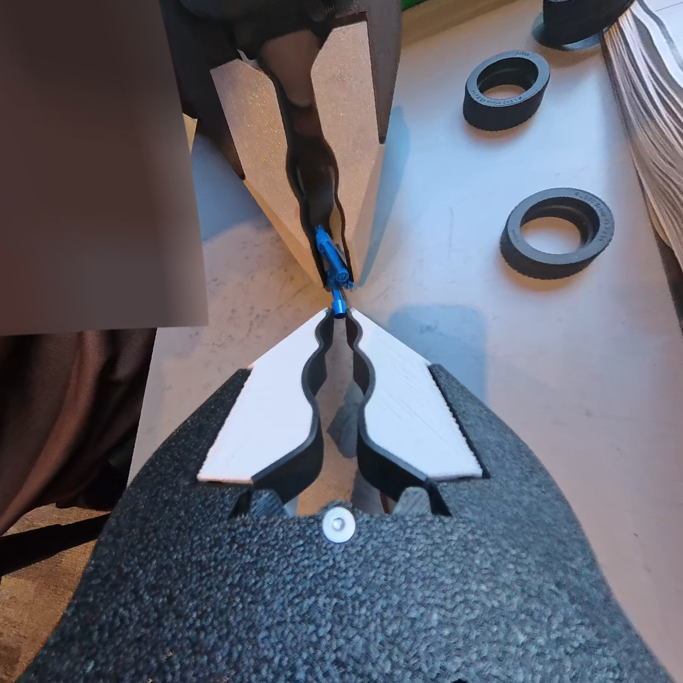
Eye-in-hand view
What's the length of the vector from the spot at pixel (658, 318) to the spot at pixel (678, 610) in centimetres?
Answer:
about 10.8 cm
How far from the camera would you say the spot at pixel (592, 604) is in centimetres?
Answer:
about 4.6 cm
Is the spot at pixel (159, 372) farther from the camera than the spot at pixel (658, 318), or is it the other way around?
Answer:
the spot at pixel (159, 372)
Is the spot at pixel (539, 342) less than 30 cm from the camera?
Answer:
yes
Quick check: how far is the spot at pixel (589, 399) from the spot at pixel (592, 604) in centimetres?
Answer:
about 10.3 cm
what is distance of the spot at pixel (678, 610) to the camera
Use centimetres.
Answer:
about 9.9 cm
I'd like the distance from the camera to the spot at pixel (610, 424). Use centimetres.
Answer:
about 11.8 cm
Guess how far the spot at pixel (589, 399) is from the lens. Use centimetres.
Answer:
about 12.3 cm
